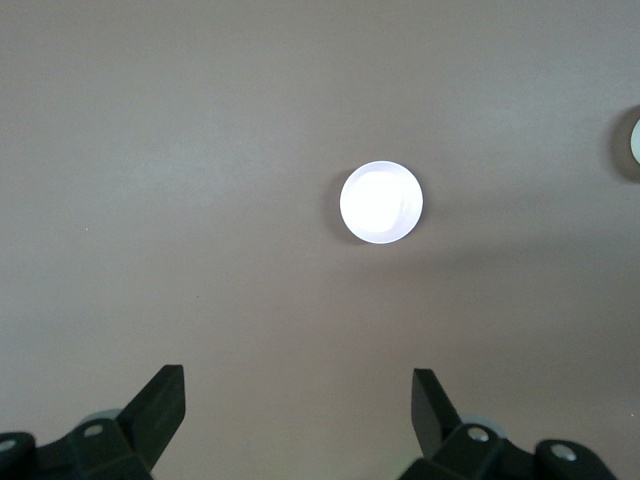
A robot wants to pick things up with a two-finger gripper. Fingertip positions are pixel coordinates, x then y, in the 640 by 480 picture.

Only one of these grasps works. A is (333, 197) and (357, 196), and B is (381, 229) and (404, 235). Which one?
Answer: A

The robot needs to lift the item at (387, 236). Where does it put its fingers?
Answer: [[386, 222], [399, 242]]

